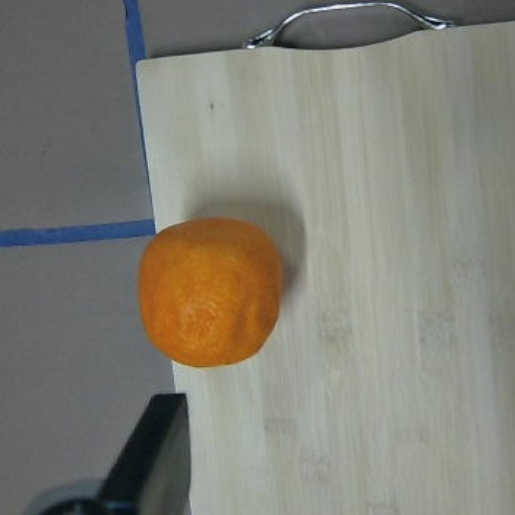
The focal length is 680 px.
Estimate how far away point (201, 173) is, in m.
0.39
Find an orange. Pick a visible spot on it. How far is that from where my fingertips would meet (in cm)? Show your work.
Where the fingertips would meet: pixel (390, 409), depth ~ 16.0 cm
Orange: pixel (208, 269), depth ~ 32.4 cm
Ahead = object depth - fingertip depth = 32.4 - 16.0 = 16.4 cm
Right of the fingertips ~ -7.4 cm
Down from the fingertips ~ -0.8 cm
Straight-line distance = sqrt(ahead**2 + right**2 + down**2) = sqrt(16.4**2 + (-7.4)**2 + (-0.8)**2) = 18.0 cm
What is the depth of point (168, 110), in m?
0.39
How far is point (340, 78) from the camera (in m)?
0.37
